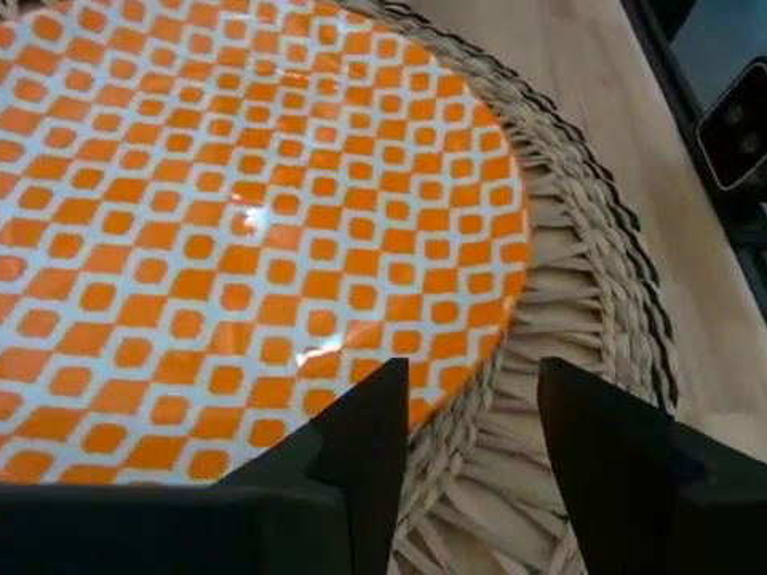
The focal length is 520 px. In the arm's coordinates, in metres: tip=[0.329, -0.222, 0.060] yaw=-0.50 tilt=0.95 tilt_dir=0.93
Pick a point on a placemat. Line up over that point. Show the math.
Placemat: at (592, 304)
Where the gripper would land: (423, 463)
Offset right in the image ≈ 0.065 m
Offset up in the image ≈ 0.063 m
Image right, in the arm's axes = (cos(yaw), sin(yaw)) = (cos(-0.50), sin(-0.50)) = (0.878, -0.479)
Image up, in the arm's axes = (-sin(yaw), cos(yaw)) = (0.479, 0.878)
Move = offset right · image right + offset up · image up = 0.065 · (0.878, -0.479) + 0.063 · (0.479, 0.878) = (0.087, 0.024) m
New position = tip + move = (0.329, -0.222) + (0.087, 0.024) = (0.416, -0.198) m
Distance to move = √(0.087² + 0.024²) = 0.090 m
Lined up before the move (within 0.02 m)? 0.090 ≥ 0.02, so no
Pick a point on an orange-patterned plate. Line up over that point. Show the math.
Orange-patterned plate: at (202, 240)
Where the gripper would land: (423, 463)
Offset right in the image ≈ -0.079 m
Offset up in the image ≈ 0.068 m
Image right, in the arm's axes = (cos(yaw), sin(yaw)) = (cos(-0.50), sin(-0.50)) = (0.878, -0.479)
Image up, in the arm's axes = (-sin(yaw), cos(yaw)) = (0.479, 0.878)
Move = offset right · image right + offset up · image up = -0.079 · (0.878, -0.479) + 0.068 · (0.479, 0.878) = (-0.037, 0.098) m
New position = tip + move = (0.329, -0.222) + (-0.037, 0.098) = (0.292, -0.124) m
Distance to move = √((-0.037)² + 0.098²) = 0.105 m
Lined up before the move (within 0.02 m)? 0.105 ≥ 0.02, so no
